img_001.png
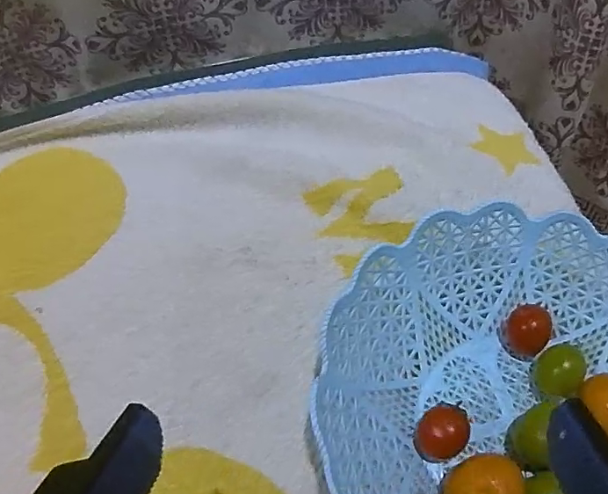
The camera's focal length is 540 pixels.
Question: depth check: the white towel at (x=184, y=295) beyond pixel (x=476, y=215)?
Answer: Yes

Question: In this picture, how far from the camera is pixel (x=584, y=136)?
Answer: Its depth is about 22.4 in.

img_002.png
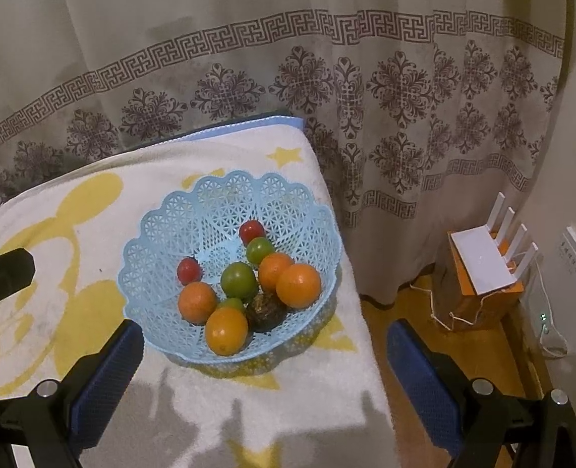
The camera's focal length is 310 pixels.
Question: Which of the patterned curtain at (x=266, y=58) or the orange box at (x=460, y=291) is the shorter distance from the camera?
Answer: The patterned curtain is closer.

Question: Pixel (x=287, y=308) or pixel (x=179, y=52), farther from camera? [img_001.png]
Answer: It would be pixel (x=179, y=52).

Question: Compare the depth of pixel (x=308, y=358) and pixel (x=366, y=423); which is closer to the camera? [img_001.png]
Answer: Going with pixel (x=366, y=423).

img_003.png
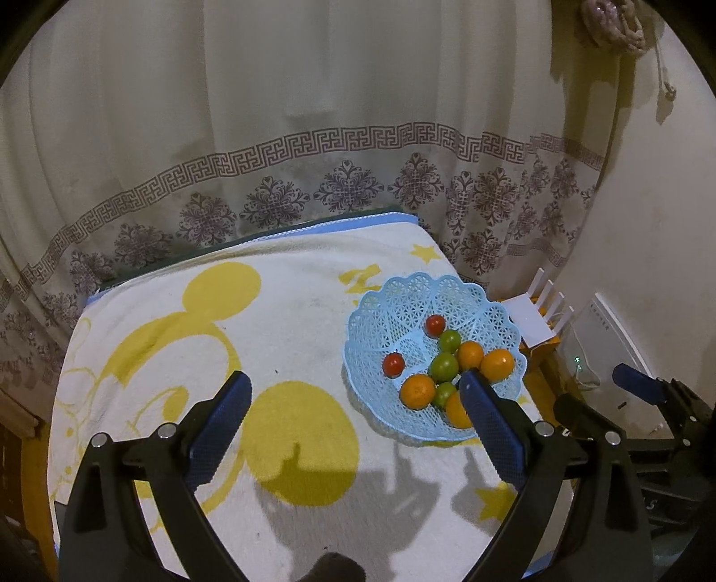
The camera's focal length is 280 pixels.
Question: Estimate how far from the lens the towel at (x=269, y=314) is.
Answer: The camera is 15.5 in from the towel at (x=269, y=314).

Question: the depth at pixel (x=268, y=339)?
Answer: Roughly 14.4 in.

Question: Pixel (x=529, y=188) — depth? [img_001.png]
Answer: Approximately 13.9 in.

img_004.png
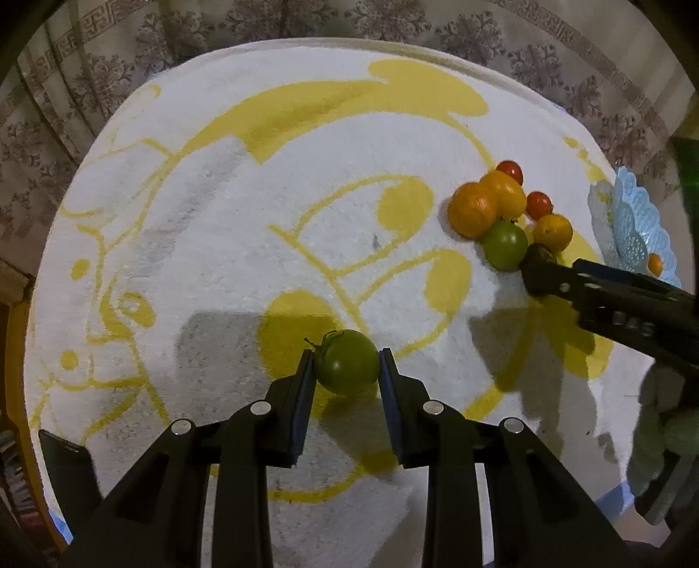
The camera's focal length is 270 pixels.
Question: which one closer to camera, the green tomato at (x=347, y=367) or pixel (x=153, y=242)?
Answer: The green tomato at (x=347, y=367), it seems.

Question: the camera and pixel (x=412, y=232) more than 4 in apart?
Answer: Yes

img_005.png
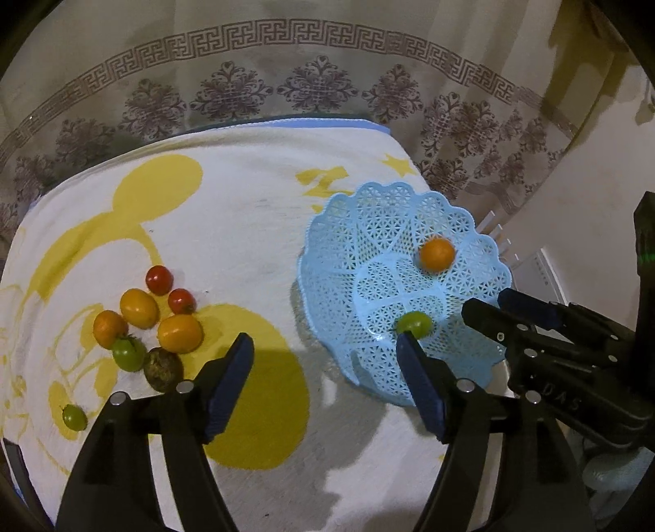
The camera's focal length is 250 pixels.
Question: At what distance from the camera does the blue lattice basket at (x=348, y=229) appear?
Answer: It's 9.6 in away.

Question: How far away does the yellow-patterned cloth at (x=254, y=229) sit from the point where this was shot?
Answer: Around 10.3 in.

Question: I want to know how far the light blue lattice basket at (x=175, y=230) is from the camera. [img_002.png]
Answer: It's roughly 13.2 in from the lens.

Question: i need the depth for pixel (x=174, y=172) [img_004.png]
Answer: It's 6.5 in away.

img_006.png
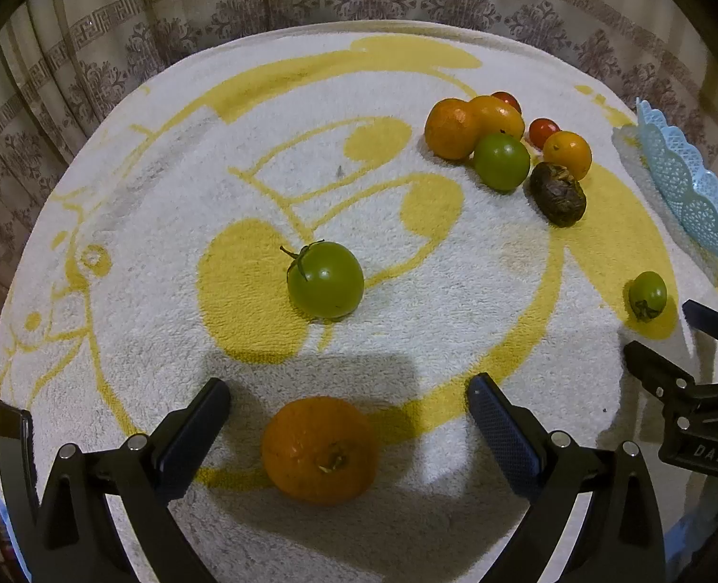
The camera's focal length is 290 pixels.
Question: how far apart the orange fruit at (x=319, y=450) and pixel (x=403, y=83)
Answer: They're about 10.2 in apart.

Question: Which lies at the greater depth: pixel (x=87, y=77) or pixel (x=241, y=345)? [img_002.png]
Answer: It's pixel (x=87, y=77).

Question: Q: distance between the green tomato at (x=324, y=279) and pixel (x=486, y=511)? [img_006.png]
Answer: Close to 4.5 in.

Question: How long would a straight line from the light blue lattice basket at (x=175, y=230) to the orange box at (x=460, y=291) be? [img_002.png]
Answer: Somewhere around 30.5 in.

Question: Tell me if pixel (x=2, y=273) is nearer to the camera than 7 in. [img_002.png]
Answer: Yes

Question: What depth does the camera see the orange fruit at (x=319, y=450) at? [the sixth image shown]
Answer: I'd say 3.0 in.

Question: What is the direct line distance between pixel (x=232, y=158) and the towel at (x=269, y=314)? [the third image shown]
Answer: Approximately 11.2 in.

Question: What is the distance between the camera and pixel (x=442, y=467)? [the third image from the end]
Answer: Approximately 2.0 in.

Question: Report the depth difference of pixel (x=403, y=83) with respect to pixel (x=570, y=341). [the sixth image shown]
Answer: Pixel (x=403, y=83) is 3.4 in farther back.

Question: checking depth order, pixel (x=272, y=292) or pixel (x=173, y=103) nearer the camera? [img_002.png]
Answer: Should be pixel (x=272, y=292).

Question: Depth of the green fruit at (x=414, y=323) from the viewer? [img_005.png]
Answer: 8.2 in or so.

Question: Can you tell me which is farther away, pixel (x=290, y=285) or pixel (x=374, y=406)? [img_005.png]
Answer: Probably pixel (x=290, y=285).

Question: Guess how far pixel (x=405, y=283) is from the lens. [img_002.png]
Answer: Looks like 41.5 in.

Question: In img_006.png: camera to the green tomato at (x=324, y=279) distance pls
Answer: About 4.1 in from the camera.

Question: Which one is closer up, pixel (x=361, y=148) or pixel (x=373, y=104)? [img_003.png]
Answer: Closer: pixel (x=373, y=104)

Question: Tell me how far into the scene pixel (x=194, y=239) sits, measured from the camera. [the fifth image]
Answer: Maybe 9.8 in.

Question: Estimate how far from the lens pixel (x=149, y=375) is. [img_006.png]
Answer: The depth is 4.2 in.

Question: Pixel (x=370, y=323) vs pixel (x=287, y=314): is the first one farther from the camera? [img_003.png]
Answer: No

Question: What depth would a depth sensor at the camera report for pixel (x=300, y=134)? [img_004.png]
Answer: Pixel (x=300, y=134) sits about 7.4 in away.

